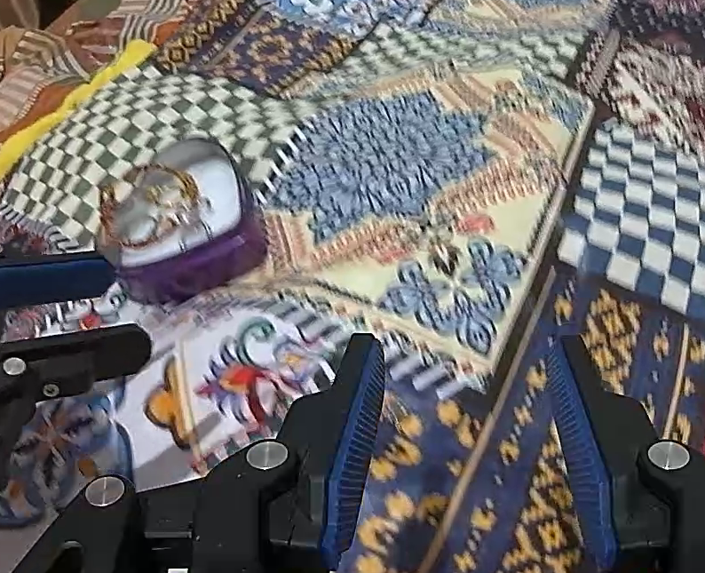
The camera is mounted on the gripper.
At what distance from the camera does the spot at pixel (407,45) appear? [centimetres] The camera is 47.0 centimetres from the spot at pixel (407,45).
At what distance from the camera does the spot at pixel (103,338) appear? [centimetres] The camera is 16.0 centimetres from the spot at pixel (103,338).
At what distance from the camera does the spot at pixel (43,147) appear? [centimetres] The camera is 40.4 centimetres from the spot at pixel (43,147).
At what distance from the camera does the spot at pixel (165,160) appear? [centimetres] The camera is 32.8 centimetres from the spot at pixel (165,160).
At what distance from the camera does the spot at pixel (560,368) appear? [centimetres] The camera is 10.4 centimetres from the spot at pixel (560,368).
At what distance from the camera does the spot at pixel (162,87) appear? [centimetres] The camera is 42.7 centimetres from the spot at pixel (162,87).
